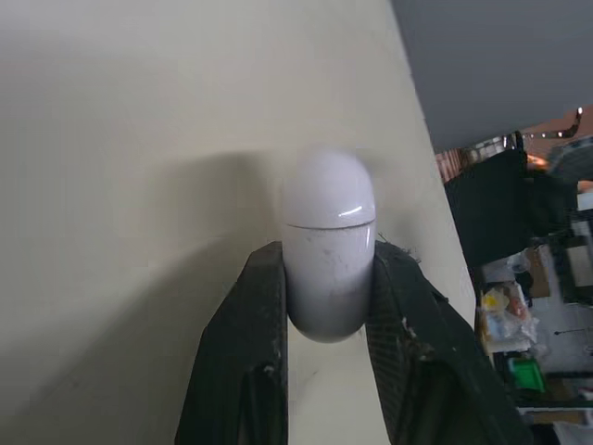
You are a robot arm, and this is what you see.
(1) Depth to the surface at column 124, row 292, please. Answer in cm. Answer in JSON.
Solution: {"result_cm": 8.6}
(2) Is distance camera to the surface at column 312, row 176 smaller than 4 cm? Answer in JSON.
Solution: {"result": false}
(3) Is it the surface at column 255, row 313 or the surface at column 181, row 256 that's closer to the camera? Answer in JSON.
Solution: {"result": "surface at column 255, row 313"}
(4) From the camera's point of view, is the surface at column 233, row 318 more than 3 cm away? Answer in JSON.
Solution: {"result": true}
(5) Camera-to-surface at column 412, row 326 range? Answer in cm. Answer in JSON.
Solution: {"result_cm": 6.3}
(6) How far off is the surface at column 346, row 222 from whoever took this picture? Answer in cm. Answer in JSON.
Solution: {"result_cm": 7.5}
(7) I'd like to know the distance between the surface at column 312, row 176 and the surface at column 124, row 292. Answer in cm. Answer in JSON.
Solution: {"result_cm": 5.2}
